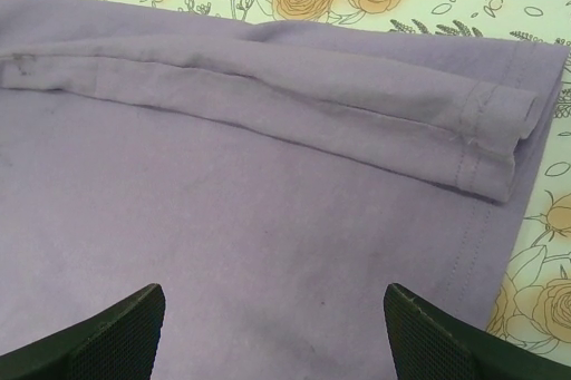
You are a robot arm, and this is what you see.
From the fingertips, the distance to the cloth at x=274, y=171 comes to 97mm.
